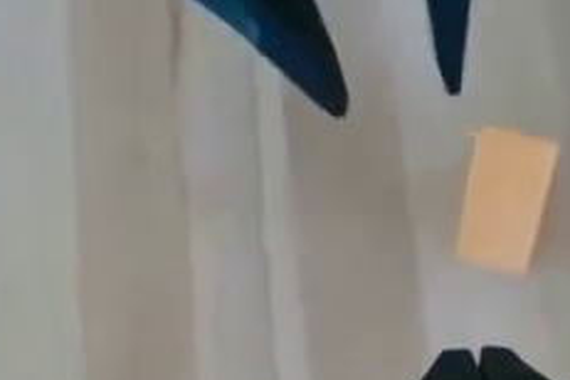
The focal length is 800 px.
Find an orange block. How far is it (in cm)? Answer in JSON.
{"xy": [507, 203], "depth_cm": 31.9}
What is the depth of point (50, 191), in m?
0.34
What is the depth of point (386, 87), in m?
0.34
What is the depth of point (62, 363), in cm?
32.8
